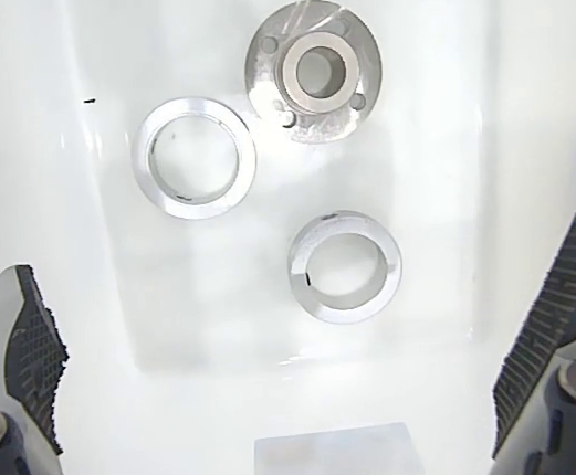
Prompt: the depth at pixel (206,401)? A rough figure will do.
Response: about 10 inches

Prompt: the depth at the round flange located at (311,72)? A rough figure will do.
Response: about 9 inches

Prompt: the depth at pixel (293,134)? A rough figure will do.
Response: about 9 inches

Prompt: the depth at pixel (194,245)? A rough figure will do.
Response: about 9 inches

